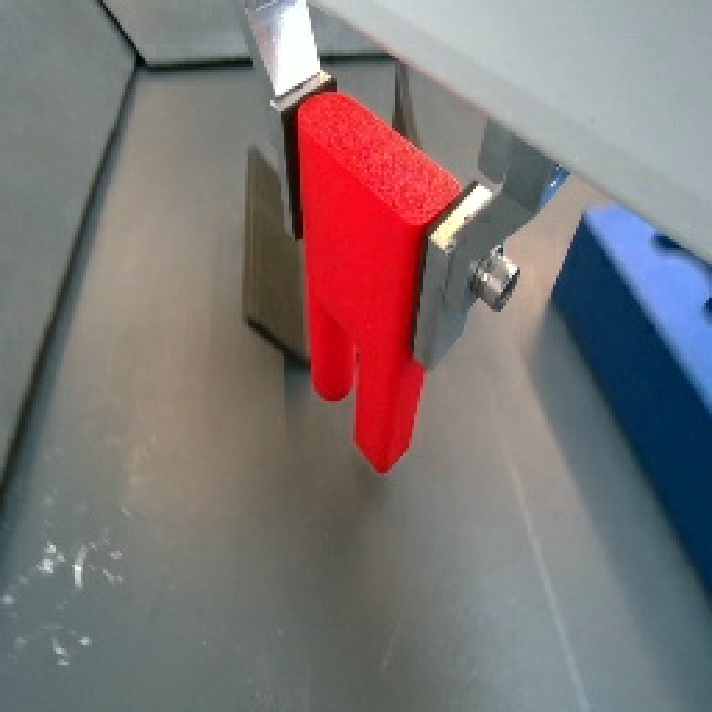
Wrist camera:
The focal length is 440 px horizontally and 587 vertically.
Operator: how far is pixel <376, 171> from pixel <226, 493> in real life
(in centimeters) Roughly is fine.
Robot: The real-world distance between pixel <226, 493> and pixel <376, 171> is approximately 14 centimeters.
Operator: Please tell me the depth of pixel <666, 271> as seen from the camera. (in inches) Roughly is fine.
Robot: In camera coordinates, pixel <666, 271> has a depth of 8 inches.
